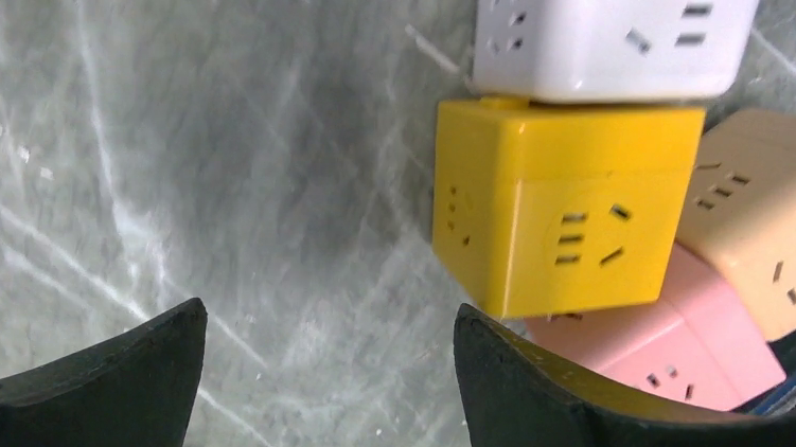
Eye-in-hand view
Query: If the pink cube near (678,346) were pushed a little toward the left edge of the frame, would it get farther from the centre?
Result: no
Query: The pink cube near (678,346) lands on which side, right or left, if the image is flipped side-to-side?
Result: left
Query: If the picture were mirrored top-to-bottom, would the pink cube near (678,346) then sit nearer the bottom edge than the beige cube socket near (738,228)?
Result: no
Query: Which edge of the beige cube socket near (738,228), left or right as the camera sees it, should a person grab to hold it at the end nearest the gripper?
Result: left
